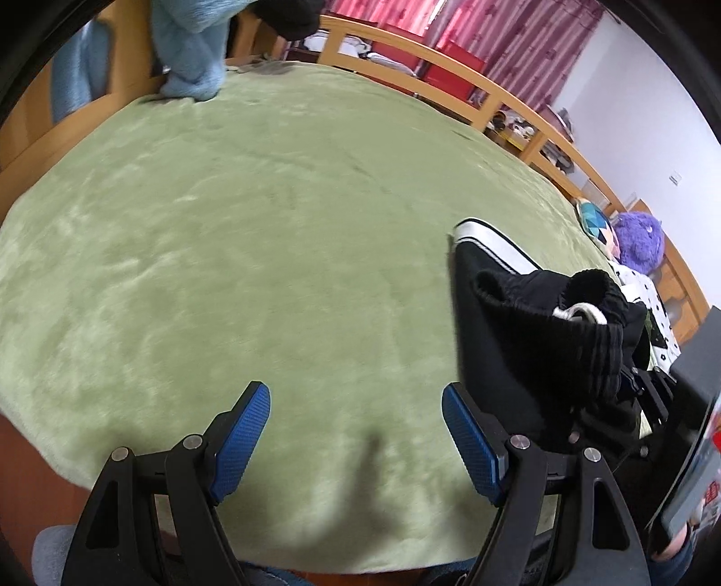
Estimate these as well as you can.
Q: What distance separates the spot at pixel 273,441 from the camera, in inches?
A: 5.1in.
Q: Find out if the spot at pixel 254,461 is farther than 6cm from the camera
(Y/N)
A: Y.
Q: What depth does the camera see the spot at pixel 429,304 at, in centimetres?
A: 23.2cm.
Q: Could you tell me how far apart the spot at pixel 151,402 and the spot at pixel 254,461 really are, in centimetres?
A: 6.5cm.
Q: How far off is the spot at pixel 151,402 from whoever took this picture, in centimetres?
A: 11.2cm.
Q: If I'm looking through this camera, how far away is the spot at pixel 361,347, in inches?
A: 7.3in.
